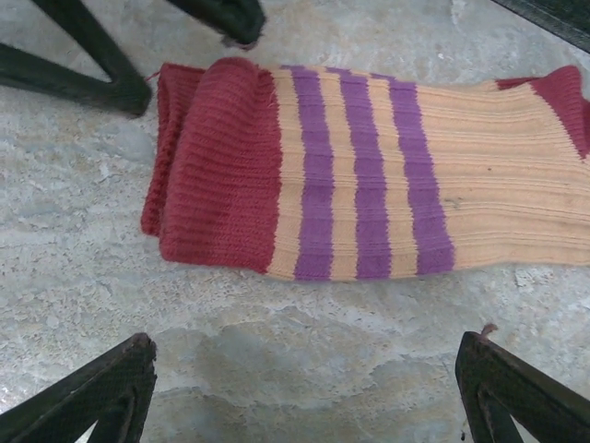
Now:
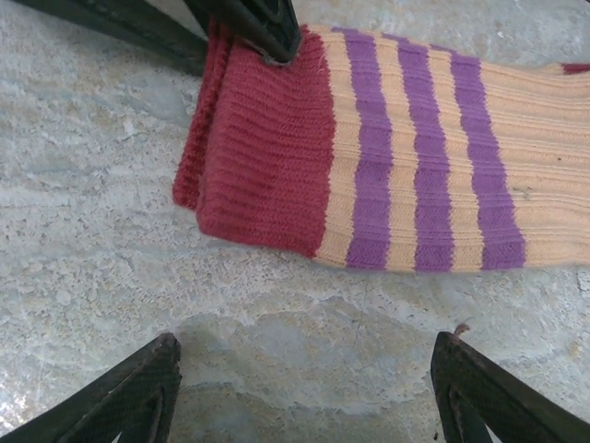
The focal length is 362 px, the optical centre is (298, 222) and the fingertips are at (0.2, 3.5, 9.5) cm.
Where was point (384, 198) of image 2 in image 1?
[328, 217]
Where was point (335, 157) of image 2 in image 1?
[282, 184]
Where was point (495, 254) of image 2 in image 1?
[428, 260]
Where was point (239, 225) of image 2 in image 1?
[198, 250]
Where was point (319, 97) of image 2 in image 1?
[268, 130]
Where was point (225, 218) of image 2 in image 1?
[184, 245]
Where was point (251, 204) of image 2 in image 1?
[209, 231]
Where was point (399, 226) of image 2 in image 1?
[341, 241]
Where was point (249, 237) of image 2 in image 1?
[208, 259]
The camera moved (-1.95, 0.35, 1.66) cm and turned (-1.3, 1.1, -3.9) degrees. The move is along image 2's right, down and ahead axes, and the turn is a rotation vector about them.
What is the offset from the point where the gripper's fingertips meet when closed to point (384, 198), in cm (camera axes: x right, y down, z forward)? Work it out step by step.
In image 1: (328, 217)
Lens distortion: small
Without the rotation = (328, 217) rotated by (1.3, -1.1, 3.9) degrees = (322, 211)
Disparity in x = 322 - 384 = -62 px
Pixels from centre = 322 - 298 = 24 px
Depth = (focal length × move right - pixels from centre × move ahead) / disparity = (362 × (-1.95) - 24 × 1.66) / (-62) = (-705.9 - 39.84) / (-62) = -745.74 / (-62) = 12.0 cm
Right of the camera = (x - centre x) × depth / focal length = (384 - 298) × 12.0 / 362 = 2.9 cm
Down from the camera = (y - centre y) × depth / focal length = (198 - 222) × 12.0 / 362 = -0.8 cm
From the fingertips = (right, down, depth) - fingertips = (2.9, -0.8, 12.0) - (0.2, 3.5, 9.5) = (2.7, -4.3, 2.5) cm
If I closed now, would that point be between the fingertips? no
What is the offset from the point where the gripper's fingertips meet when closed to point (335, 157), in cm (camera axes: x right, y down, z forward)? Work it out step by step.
In image 1: (282, 184)
Lens distortion: small
Without the rotation = (282, 184) rotated by (1.3, -1.1, 3.9) degrees = (278, 174)
Disparity in x = 278 - 335 = -57 px
Pixels from centre = 278 - 298 = -20 px
Depth = (focal length × move right - pixels from centre × move ahead) / disparity = (362 × (-1.95) - (-20) × 1.66) / (-57) = (-705.9 - (-33.2)) / (-57) = -672.7 / (-57) = 11.8 cm
Right of the camera = (x - centre x) × depth / focal length = (335 - 298) × 11.8 / 362 = 1.2 cm
Down from the camera = (y - centre y) × depth / focal length = (157 - 222) × 11.8 / 362 = -2.1 cm
From the fingertips = (right, down, depth) - fingertips = (1.2, -2.1, 11.8) - (0.2, 3.5, 9.5) = (1.0, -5.6, 2.3) cm
If I closed now, would that point be between the fingertips? no
